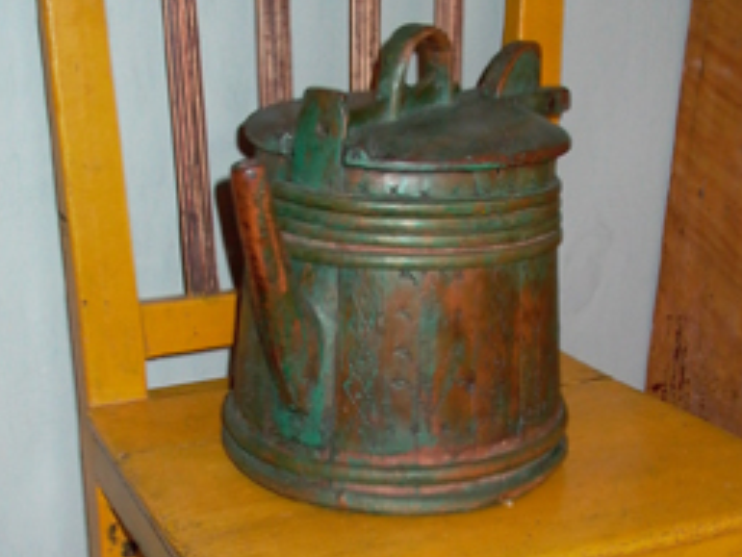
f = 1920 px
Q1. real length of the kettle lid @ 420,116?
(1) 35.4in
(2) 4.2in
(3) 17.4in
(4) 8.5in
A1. 4

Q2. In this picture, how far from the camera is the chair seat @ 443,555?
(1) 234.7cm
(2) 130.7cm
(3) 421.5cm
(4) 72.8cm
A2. 2

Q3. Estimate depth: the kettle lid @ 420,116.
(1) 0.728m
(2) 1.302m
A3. 2

